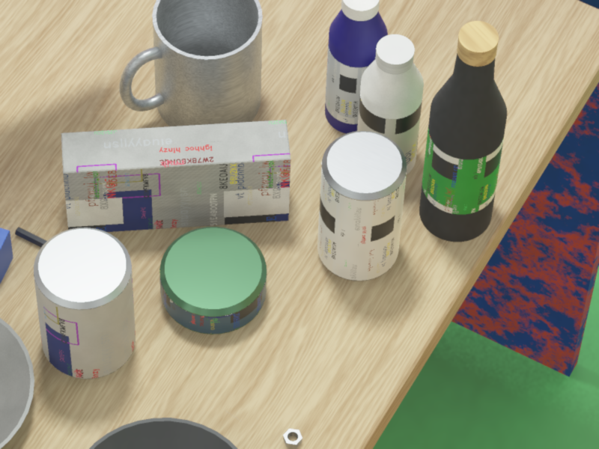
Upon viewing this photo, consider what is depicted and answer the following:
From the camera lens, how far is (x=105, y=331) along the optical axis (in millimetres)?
1926

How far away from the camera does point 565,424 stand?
2693mm

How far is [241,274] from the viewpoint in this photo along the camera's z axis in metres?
2.00

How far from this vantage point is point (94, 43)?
2.17 meters

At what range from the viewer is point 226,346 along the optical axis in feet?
6.57

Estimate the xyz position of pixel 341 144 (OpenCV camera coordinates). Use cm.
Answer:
(3.2, -6.2, 196.4)

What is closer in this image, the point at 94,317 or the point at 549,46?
the point at 94,317

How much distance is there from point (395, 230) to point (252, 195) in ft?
0.40

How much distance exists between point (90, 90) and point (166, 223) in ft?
0.51

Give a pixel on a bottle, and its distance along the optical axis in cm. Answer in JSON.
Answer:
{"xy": [350, 59], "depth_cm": 203.8}

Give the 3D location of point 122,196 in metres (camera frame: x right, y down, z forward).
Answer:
(-0.141, -0.022, 2.019)

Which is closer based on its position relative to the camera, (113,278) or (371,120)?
(113,278)

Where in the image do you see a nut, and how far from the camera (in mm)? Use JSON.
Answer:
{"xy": [292, 433], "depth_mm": 1954}

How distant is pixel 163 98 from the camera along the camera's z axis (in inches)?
82.61

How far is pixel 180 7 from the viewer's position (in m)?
2.10

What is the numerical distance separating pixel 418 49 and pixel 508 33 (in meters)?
0.08

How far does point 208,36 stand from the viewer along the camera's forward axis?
2137 millimetres

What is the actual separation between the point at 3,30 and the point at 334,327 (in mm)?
409

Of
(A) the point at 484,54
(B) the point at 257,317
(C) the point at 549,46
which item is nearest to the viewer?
(A) the point at 484,54
